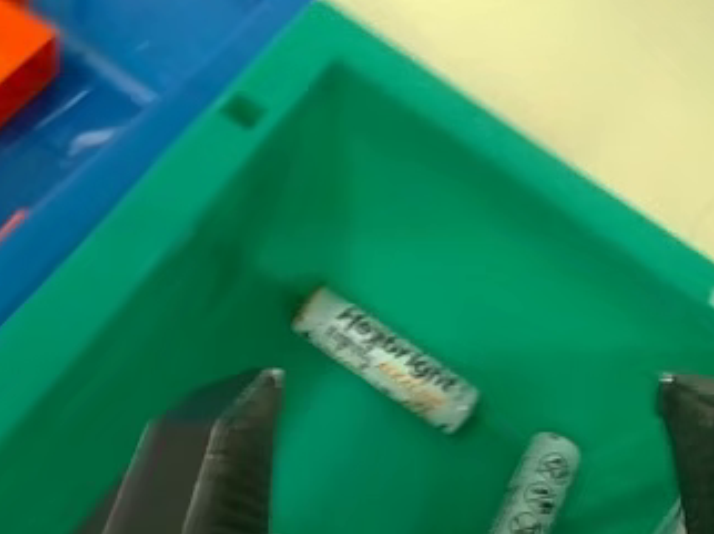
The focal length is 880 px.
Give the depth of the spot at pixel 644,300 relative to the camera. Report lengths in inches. Roughly 6.7 inches from the viewpoint.
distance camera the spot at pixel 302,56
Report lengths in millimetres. Roughly 165 millimetres from the viewpoint.
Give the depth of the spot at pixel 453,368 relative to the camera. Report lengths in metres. Close to 0.213 metres.
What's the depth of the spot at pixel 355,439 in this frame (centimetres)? I'd say 20.9 centimetres.
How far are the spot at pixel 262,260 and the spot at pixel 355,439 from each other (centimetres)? I get 4.9 centimetres.
